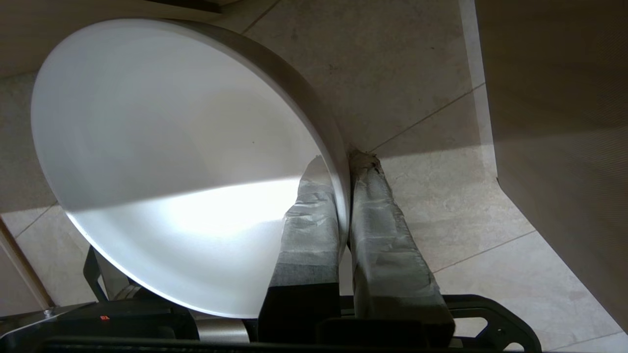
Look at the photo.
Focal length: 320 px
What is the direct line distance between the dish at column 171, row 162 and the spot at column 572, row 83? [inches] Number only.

13.3

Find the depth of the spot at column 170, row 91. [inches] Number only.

5.3

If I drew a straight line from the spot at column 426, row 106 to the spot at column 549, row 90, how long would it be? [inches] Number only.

10.5

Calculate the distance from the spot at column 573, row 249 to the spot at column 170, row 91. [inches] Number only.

16.9

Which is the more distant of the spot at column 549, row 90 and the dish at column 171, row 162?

spot at column 549, row 90

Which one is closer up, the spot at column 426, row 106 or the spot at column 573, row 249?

spot at column 573, row 249

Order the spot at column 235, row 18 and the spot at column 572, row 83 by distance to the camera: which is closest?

spot at column 572, row 83

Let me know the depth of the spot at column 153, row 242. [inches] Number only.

6.1

